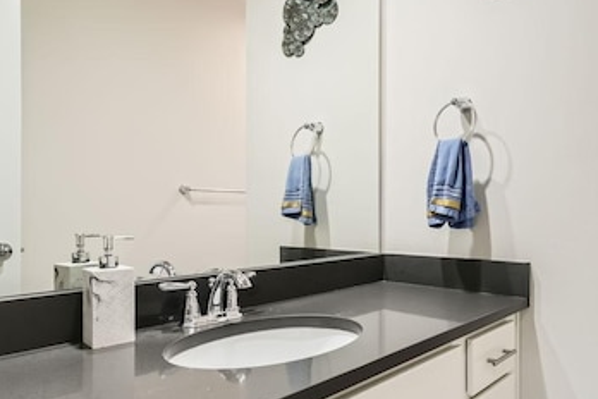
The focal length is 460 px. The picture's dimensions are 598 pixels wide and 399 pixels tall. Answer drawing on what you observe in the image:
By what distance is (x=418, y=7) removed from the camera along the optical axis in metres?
1.58

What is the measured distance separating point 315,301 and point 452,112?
0.76 metres

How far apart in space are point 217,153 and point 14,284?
20.9 inches

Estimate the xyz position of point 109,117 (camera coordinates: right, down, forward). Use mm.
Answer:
(-392, -177, 1120)

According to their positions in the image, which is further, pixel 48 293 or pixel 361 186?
pixel 361 186

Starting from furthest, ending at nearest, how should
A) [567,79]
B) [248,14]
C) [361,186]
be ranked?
1. [361,186]
2. [248,14]
3. [567,79]

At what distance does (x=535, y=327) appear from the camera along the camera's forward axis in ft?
4.10

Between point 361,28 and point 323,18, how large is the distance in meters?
0.14

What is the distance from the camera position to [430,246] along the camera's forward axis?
60.7 inches

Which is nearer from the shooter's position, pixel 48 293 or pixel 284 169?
pixel 48 293

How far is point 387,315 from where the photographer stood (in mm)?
1162

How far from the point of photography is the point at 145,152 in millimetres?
1172

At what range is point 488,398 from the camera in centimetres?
113

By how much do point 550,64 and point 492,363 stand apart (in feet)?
2.83

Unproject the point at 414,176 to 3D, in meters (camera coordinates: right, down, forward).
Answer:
(0.42, -0.08, 1.58)

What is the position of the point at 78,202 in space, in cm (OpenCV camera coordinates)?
(-44, 1, 108)

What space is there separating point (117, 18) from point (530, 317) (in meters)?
1.32

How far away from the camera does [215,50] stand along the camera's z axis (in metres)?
1.33

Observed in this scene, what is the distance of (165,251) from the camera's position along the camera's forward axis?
1.22m

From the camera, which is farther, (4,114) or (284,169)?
(284,169)

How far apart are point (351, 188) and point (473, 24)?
0.69m

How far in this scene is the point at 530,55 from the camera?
1273 millimetres

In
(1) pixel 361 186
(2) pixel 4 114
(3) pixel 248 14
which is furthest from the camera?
(1) pixel 361 186
